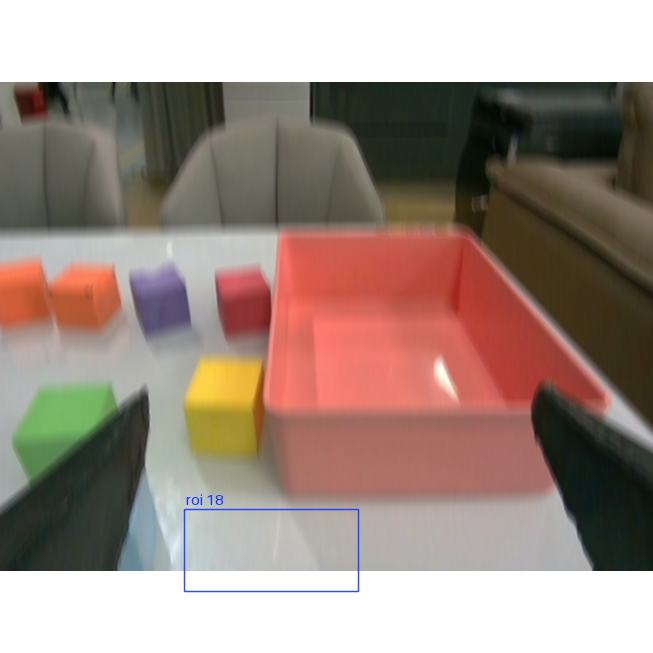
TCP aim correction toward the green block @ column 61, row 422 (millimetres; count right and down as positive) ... [-186, 201]
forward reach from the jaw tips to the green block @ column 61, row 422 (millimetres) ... 192
